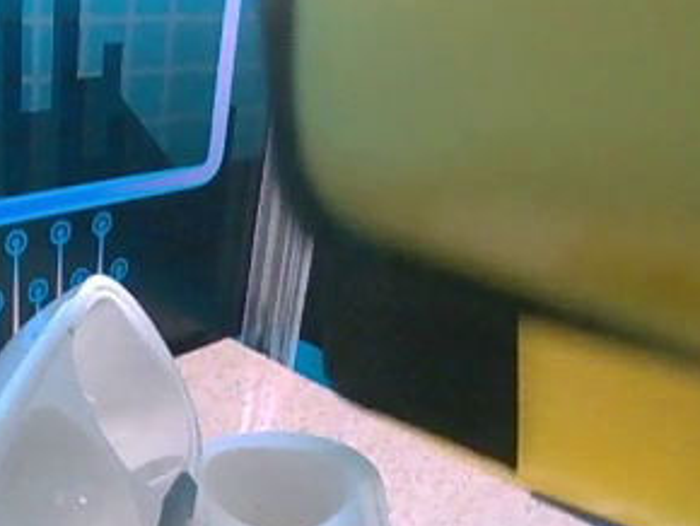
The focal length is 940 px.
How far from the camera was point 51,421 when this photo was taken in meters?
0.066

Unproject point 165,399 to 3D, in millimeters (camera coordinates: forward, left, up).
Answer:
(91, 18, -13)

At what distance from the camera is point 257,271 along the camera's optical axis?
0.822 meters

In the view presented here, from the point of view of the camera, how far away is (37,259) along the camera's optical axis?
62.8 cm

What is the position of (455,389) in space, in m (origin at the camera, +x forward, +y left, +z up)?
(0.095, -0.010, -0.013)

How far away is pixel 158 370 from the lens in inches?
3.62

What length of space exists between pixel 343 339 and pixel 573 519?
1.924 ft

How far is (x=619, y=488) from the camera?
0.093m

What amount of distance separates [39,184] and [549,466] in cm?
56.7

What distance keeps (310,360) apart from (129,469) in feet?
2.518

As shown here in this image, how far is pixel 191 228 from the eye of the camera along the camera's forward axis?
74.6 cm

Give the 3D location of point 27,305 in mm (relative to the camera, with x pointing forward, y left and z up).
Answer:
(632, 222, -29)

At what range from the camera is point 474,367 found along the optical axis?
0.095m

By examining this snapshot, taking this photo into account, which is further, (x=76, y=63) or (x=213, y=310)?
(x=213, y=310)

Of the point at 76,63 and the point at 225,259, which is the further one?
the point at 225,259

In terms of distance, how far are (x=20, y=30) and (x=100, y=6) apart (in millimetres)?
63

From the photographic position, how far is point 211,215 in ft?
2.497

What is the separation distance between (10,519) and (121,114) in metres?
0.623

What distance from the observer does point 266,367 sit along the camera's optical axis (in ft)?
2.528

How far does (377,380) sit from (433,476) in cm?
58.2
